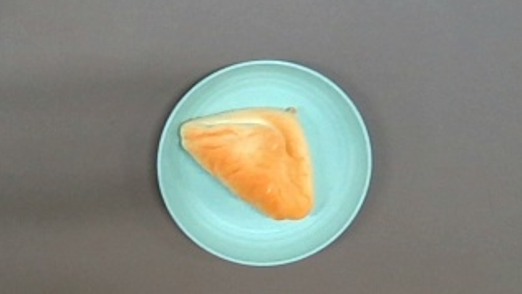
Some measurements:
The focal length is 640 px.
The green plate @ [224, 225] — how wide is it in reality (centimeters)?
19.9 cm.
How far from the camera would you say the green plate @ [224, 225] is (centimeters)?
61.7 cm.
